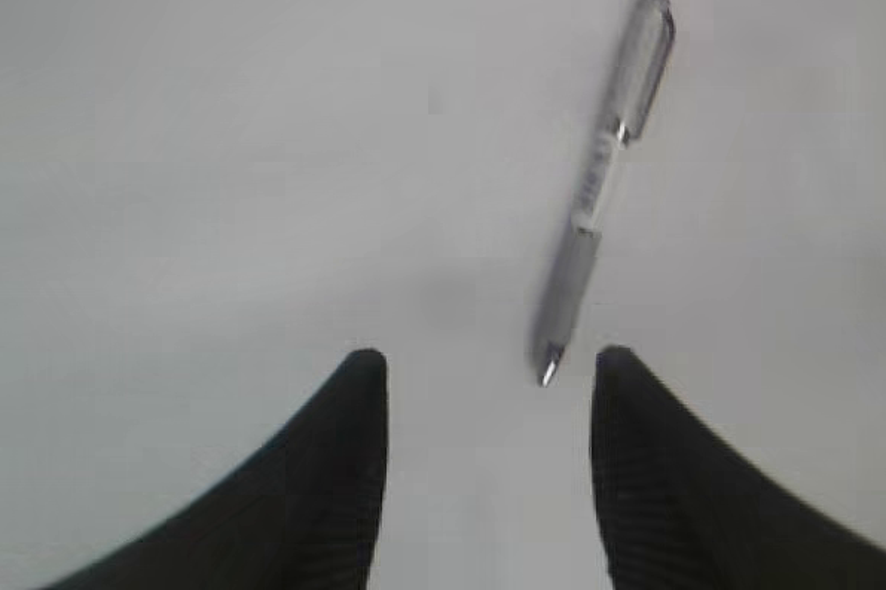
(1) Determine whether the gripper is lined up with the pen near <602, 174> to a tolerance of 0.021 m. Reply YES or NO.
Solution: NO
